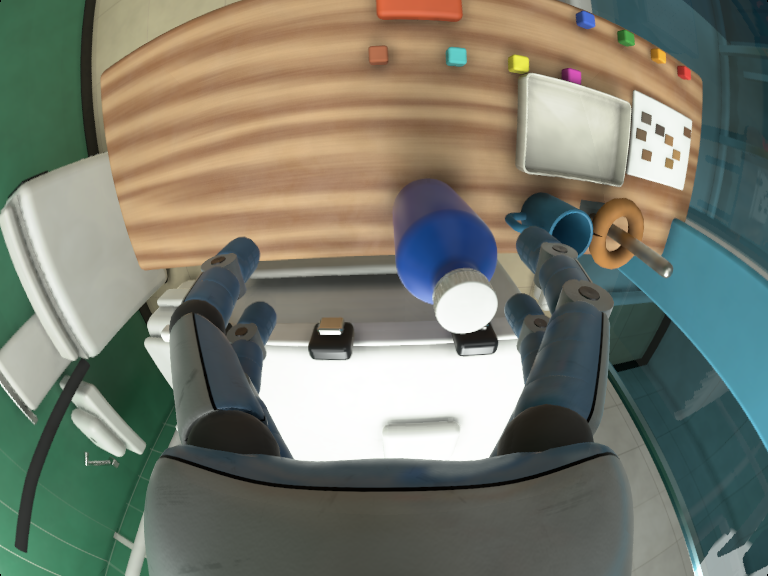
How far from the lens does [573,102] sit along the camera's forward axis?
0.272 m

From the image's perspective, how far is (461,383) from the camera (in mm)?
445

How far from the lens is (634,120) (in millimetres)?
263

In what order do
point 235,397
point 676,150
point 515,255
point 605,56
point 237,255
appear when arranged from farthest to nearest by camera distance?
point 515,255 > point 676,150 > point 605,56 > point 237,255 > point 235,397

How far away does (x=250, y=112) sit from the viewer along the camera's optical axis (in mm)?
294

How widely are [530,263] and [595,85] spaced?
38.6cm

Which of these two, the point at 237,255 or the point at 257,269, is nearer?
the point at 237,255

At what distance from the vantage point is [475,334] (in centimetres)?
37.1

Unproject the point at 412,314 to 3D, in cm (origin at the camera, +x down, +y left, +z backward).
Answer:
(4.2, -4.5, -45.7)

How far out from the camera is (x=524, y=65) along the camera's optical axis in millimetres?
241

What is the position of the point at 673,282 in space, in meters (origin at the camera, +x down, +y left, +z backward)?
(-0.011, -0.559, -0.357)

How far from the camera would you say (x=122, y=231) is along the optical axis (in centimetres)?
92.0

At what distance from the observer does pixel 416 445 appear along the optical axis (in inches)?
19.43

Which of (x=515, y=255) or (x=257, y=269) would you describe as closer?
(x=257, y=269)

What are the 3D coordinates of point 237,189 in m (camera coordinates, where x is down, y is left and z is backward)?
(-0.137, 0.203, -0.349)

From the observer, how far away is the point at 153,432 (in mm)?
1306

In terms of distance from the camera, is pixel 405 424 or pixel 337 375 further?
pixel 405 424

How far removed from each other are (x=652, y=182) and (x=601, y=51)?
0.770ft

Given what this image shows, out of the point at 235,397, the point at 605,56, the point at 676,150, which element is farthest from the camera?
the point at 676,150

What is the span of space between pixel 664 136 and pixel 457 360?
1.719 feet

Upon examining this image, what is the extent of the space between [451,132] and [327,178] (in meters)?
0.167

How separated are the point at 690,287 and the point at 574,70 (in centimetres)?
42.6

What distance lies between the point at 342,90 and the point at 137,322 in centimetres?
188.1
